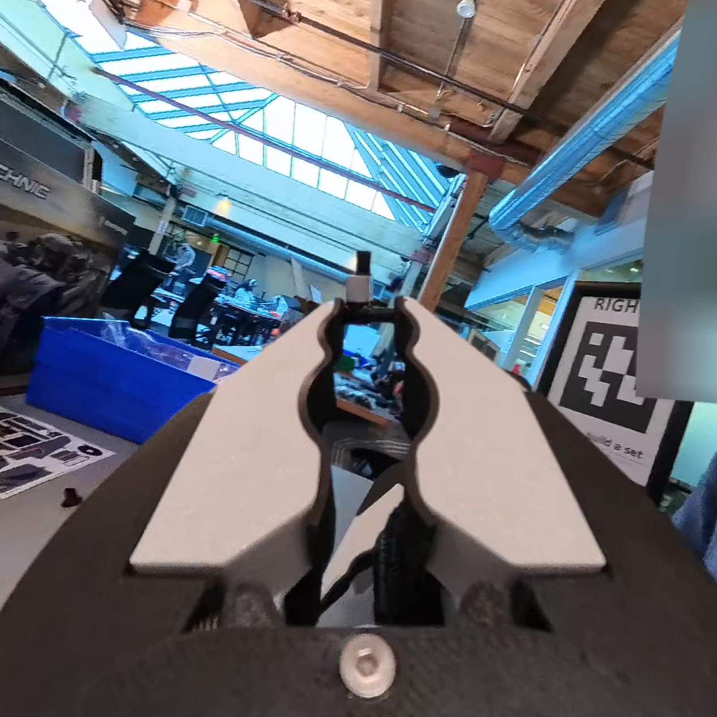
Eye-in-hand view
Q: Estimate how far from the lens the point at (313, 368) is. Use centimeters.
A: Depth: 10.2 centimeters.
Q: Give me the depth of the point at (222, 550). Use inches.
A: Roughly 2.6 inches from the viewpoint.
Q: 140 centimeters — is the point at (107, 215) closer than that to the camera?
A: Yes
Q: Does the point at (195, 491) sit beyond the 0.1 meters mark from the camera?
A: No
